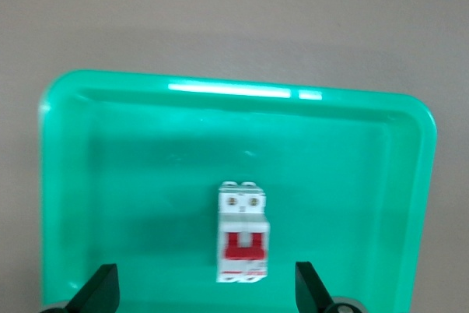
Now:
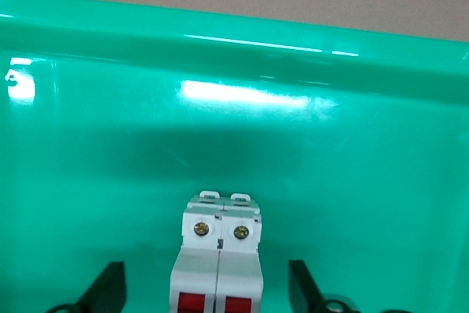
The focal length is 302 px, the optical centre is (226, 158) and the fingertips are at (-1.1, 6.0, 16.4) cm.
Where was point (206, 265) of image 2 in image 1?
[238, 218]
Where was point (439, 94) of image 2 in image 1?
[361, 117]
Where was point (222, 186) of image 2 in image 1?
[237, 177]
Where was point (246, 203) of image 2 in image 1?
[253, 187]
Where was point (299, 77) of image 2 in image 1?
[279, 111]
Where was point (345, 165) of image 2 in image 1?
[310, 160]
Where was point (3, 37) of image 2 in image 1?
[103, 95]
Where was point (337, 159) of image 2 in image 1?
[305, 157]
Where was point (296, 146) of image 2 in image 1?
[280, 151]
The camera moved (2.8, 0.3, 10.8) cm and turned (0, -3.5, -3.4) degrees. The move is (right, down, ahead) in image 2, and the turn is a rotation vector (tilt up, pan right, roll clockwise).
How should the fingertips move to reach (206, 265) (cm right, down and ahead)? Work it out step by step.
Match in image 1: (238, 218)
Lens distortion: small
Without the rotation = (238, 218) rotated by (0, 3.5, 3.4) degrees = (253, 219)
Shift in x = 253 - 206 = 47 px
Pixels from centre = 253 - 226 = 27 px
Depth = (focal length · move right - pixels from centre · move ahead) / shift = (302 · 2.8 - 27 · 10.8) / 47 = (845.6 - 291.6) / 47 = 554 / 47 = 11.8 cm
Right of the camera = (x - centre x) · depth / focal length = (206 - 226) · 11.8 / 302 = -0.8 cm
Down from the camera = (y - centre y) · depth / focal length = (265 - 158) · 11.8 / 302 = 4.2 cm
From the fingertips = (right, down, depth) - fingertips = (-0.8, 4.2, 11.8) - (-1.1, 6.0, 16.4) = (0.3, -1.8, -4.6) cm
Between the fingers? no
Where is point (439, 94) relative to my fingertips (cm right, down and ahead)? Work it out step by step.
Match in image 1: (361, 117)
Lens distortion: small
Without the rotation = (361, 117) rotated by (0, 3.5, 3.4) degrees = (386, 125)
Shift in x = 386 - 439 = -53 px
Pixels from centre = 386 - 226 = 160 px
Depth = (focal length · move right - pixels from centre · move ahead) / shift = (302 · 2.8 - 160 · 10.8) / (-53) = (845.6 - 1728) / (-53) = -882.4 / (-53) = 16.6 cm
Right of the camera = (x - centre x) · depth / focal length = (439 - 226) · 16.6 / 302 = 11.7 cm
Down from the camera = (y - centre y) · depth / focal length = (94 - 158) · 16.6 / 302 = -3.5 cm
From the fingertips = (right, down, depth) - fingertips = (11.7, -3.5, 16.6) - (-1.1, 6.0, 16.4) = (12.8, -9.5, 0.2) cm
Between the fingers? no
